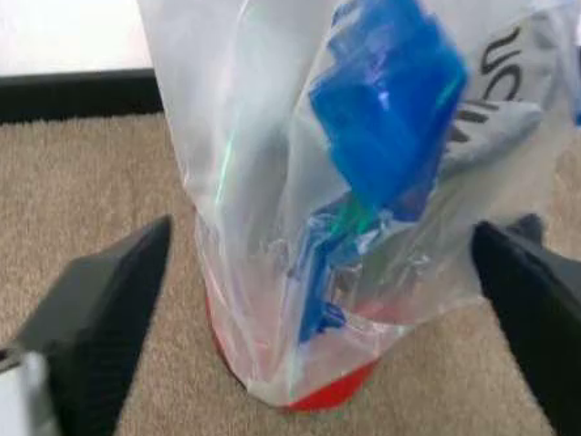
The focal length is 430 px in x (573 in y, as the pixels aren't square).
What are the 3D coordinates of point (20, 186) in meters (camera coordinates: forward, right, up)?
(0.483, -0.310, 0.027)

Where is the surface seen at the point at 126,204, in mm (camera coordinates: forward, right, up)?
(490, -190, 11)

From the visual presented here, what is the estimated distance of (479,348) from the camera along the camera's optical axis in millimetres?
438

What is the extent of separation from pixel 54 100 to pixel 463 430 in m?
0.535

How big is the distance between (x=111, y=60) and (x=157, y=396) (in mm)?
311

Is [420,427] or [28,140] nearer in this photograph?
[420,427]

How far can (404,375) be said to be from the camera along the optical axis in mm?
414

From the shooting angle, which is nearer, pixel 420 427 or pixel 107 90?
pixel 420 427

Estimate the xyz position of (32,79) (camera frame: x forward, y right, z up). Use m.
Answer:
(0.503, -0.307, 0.123)

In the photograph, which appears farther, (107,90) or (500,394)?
(107,90)

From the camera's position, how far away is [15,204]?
47.0 centimetres

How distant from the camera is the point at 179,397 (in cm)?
38.3

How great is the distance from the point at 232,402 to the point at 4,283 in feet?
0.815

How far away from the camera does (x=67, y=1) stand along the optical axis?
465 mm

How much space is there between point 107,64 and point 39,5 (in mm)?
83

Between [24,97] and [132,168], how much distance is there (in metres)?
0.144

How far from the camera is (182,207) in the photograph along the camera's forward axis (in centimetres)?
49.5

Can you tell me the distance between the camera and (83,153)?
20.45 inches

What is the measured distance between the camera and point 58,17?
0.472 meters

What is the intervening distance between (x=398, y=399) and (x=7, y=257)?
1.345ft

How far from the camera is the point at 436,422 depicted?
15.46 inches
